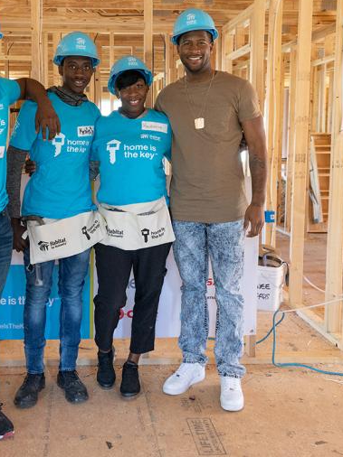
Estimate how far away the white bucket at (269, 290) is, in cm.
382.2
